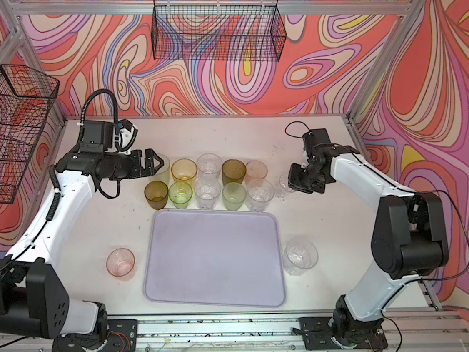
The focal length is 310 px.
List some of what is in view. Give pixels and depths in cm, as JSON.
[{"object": "amber yellow cup", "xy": [182, 170], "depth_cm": 98.8}, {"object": "pale yellow textured cup", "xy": [164, 174], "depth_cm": 94.3}, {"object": "pink cup near tray", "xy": [120, 262], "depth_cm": 86.3}, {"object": "brown olive textured cup", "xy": [233, 169], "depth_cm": 99.7}]
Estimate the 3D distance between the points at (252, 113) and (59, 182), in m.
0.89
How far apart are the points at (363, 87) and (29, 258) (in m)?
1.21
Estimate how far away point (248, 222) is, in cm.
94.9
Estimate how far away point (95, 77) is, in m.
1.12
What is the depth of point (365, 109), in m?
1.20
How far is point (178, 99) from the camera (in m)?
1.22
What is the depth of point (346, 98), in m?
1.22
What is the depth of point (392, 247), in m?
0.49
